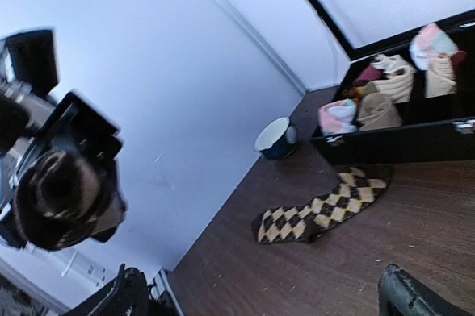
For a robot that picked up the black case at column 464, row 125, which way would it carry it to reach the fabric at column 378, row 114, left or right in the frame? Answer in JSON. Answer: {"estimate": "left"}
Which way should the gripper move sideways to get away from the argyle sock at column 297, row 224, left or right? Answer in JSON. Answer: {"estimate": "left"}
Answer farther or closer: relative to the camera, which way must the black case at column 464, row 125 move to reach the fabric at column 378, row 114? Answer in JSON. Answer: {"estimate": "farther"}
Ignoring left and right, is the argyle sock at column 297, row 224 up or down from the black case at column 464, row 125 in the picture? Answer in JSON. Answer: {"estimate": "down"}
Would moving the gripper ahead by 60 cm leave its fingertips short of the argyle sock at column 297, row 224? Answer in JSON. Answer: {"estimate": false}
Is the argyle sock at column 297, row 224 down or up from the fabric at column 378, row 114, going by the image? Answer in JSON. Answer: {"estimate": "down"}
